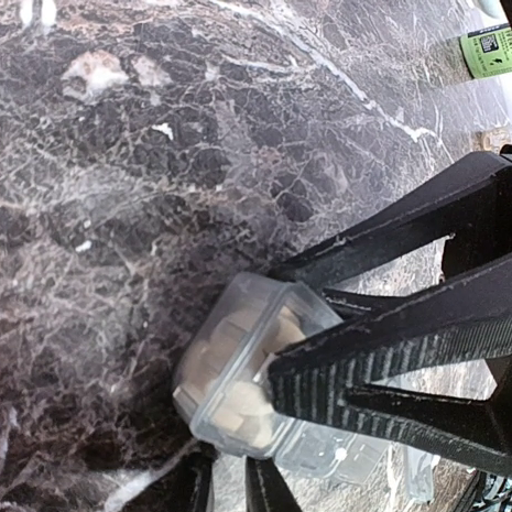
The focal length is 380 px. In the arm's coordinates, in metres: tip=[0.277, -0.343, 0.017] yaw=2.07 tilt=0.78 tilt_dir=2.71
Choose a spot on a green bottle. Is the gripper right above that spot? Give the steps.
Green bottle: at (490, 50)
Going straight down, the gripper lands at: (213, 456)
Offset right in the picture ≈ 0.301 m
Offset up in the picture ≈ 0.256 m
Picture right, in the arm's axes = (cos(yaw), sin(yaw)) = (cos(2.07), sin(2.07)) = (-0.479, 0.878)
Picture up, in the arm's axes = (-sin(yaw), cos(yaw)) = (-0.878, -0.479)
Move = offset right × picture right + offset up × picture up = 0.301 × (-0.479, 0.878) + 0.256 × (-0.878, -0.479) = (-0.369, 0.142) m
New position = tip + move = (0.277, -0.343) + (-0.369, 0.142) = (-0.092, -0.201) m
Distance to move = √((-0.369)² + 0.142²) = 0.395 m
Lined up (within 0.02 m)? 0.395 ≥ 0.02, so no
